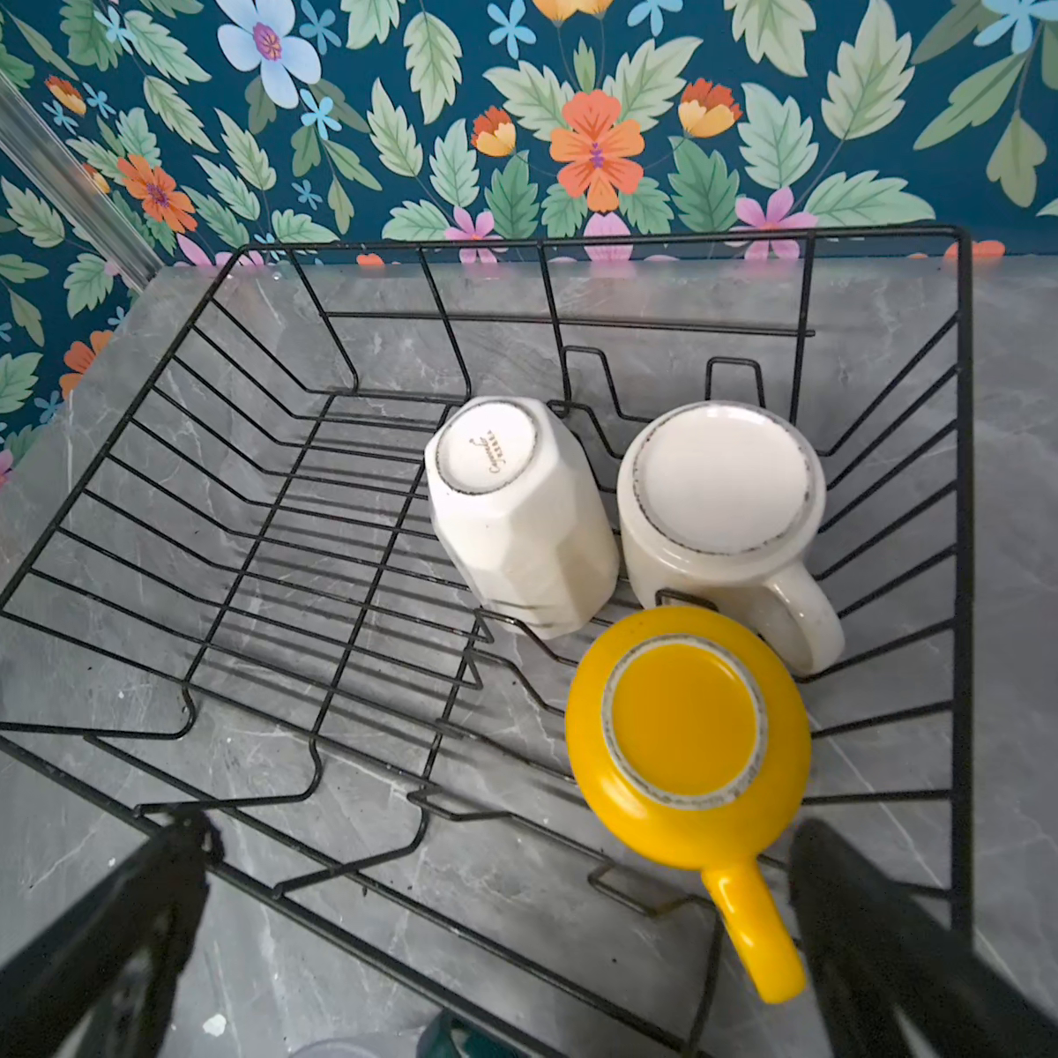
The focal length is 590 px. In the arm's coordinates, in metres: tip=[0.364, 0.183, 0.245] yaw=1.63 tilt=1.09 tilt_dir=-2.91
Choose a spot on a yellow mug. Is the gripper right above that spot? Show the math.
Yellow mug: pixel (688, 721)
Where the gripper would land: (640, 906)
Gap right in the image ≈ 0.036 m
Gap up in the image ≈ 0.042 m
Image right, in the arm's axes = (cos(yaw), sin(yaw)) = (cos(1.63), sin(1.63)) = (-0.059, 0.998)
Image up, in the arm's axes = (-sin(yaw), cos(yaw)) = (-0.998, -0.059)
Move = gap right × image right + gap up × image up = 0.036 × (-0.059, 0.998) + 0.042 × (-0.998, -0.059) = (-0.044, 0.033) m
New position = tip + move = (0.364, 0.183) + (-0.044, 0.033) = (0.320, 0.216) m
Distance to move = √((-0.044)² + 0.033²) = 0.055 m
Lined up (within 0.02 m)? 0.055 ≥ 0.02, so no
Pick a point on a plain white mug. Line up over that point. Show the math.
Plain white mug: pixel (523, 531)
Where the gripper would land: (640, 906)
Gap right in the image ≈ -0.015 m
Gap up in the image ≈ 0.118 m
Image right, in the arm's axes = (cos(yaw), sin(yaw)) = (cos(1.63), sin(1.63)) = (-0.059, 0.998)
Image up, in the arm's axes = (-sin(yaw), cos(yaw)) = (-0.998, -0.059)
Move = gap right × image right + gap up × image up = -0.015 × (-0.059, 0.998) + 0.118 × (-0.998, -0.059) = (-0.117, -0.022) m
New position = tip + move = (0.364, 0.183) + (-0.117, -0.022) = (0.247, 0.161) m
Distance to move = √((-0.117)² + (-0.022)²) = 0.119 m
Lined up to begin with (within 0.02 m)? 0.119 ≥ 0.02, so no
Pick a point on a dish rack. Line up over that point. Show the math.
Dish rack: pixel (305, 622)
Where the gripper would land: (640, 906)
Gap right in the image ≈ -0.201 m
Gap up in the image ≈ 0.158 m
Image right, in the arm's axes = (cos(yaw), sin(yaw)) = (cos(1.63), sin(1.63)) = (-0.059, 0.998)
Image up, in the arm's axes = (-sin(yaw), cos(yaw)) = (-0.998, -0.059)
Move = gap right × image right + gap up × image up = -0.201 × (-0.059, 0.998) + 0.158 × (-0.998, -0.059) = (-0.146, -0.210) m
New position = tip + move = (0.364, 0.183) + (-0.146, -0.210) = (0.218, -0.027) m
Distance to move = √((-0.146)² + (-0.210)²) = 0.256 m
Lined up to begin with (within 0.02 m)? 0.256 ≥ 0.02, so no
